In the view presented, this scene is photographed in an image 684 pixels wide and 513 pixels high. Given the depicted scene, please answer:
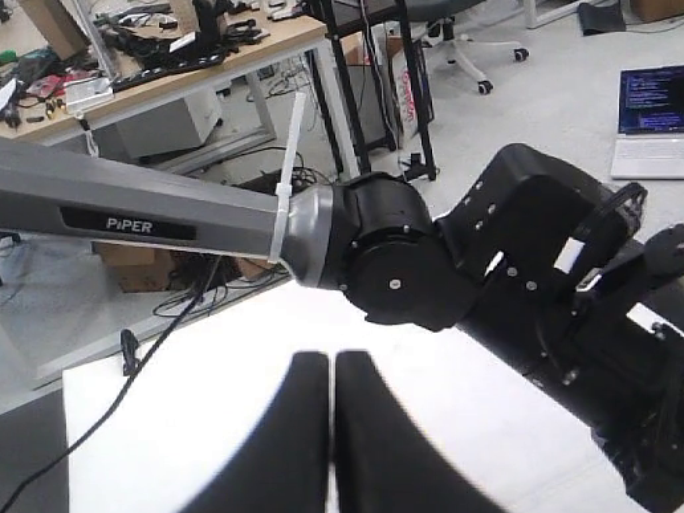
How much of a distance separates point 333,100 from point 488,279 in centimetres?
172.3

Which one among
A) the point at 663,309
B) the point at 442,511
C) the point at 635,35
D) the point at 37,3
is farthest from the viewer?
the point at 635,35

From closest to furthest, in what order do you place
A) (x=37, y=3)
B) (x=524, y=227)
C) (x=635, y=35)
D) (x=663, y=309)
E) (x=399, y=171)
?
(x=524, y=227) → (x=663, y=309) → (x=37, y=3) → (x=399, y=171) → (x=635, y=35)

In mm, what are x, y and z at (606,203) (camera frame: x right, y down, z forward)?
(130, -26, 323)

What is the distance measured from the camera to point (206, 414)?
0.693 metres

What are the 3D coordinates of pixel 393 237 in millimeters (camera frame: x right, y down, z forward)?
(27, -10, 345)

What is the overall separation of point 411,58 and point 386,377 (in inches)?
69.06

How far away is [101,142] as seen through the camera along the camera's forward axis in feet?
10.747

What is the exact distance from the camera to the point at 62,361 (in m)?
2.059

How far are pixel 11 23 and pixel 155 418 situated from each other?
2808mm

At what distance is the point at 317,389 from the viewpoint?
0.101 meters

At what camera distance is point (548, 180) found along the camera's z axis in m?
0.315

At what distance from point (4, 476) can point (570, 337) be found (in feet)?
2.014

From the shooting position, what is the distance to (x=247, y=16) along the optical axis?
203.1 centimetres

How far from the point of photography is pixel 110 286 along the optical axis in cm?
235.1

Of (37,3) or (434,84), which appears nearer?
(37,3)

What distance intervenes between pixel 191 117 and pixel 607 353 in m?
2.931

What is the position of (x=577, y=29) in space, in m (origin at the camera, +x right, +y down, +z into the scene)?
(1.179, -1.137, 3.245)

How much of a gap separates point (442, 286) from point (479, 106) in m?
2.613

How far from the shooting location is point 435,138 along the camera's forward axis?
8.789 feet

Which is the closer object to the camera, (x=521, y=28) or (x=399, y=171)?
(x=399, y=171)

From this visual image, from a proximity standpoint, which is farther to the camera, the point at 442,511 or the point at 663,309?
the point at 663,309

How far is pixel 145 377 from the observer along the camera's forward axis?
764mm
